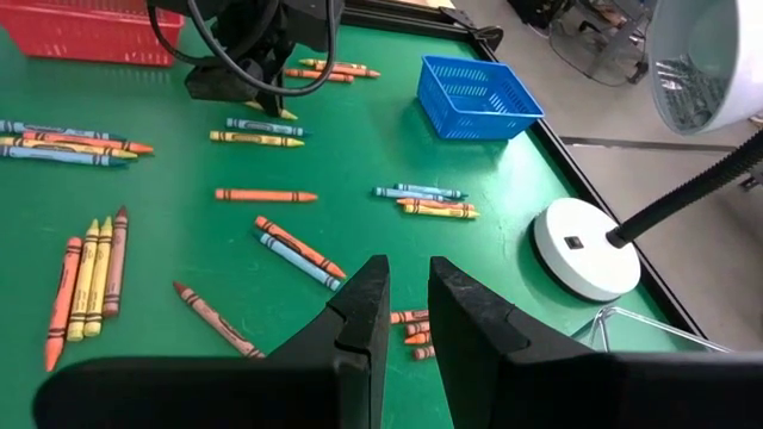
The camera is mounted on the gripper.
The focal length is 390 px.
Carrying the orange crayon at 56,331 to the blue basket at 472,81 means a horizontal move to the right in the frame.
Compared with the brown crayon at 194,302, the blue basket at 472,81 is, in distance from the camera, farther.
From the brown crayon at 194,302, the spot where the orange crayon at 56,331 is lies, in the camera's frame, 2.7 in left, 0.4 in down and 1.5 in back.
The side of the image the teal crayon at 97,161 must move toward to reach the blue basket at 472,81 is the right.
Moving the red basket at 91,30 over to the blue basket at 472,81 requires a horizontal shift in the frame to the right.
